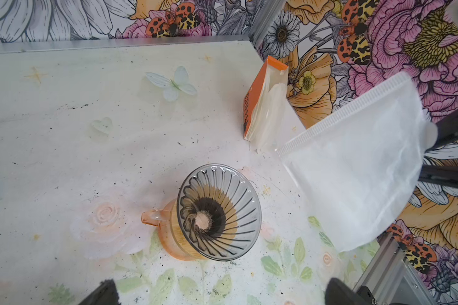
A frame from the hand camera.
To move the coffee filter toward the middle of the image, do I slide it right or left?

left

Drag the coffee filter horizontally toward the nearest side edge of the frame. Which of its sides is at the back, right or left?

left

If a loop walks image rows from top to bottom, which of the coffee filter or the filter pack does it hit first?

the filter pack

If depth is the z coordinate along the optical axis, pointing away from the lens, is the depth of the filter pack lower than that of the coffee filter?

no

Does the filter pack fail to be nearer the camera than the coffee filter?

yes

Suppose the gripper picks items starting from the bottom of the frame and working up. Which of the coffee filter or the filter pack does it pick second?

the filter pack

